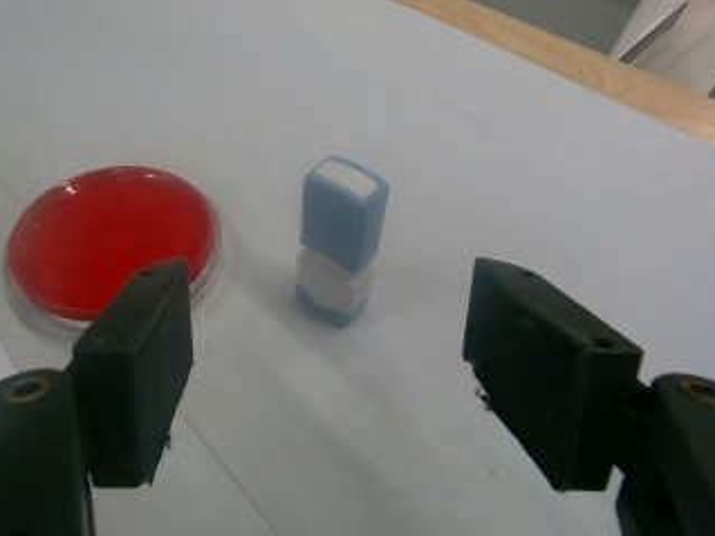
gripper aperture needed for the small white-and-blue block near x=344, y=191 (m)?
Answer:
0.024 metres
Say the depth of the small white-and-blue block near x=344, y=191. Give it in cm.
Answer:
13.9 centimetres
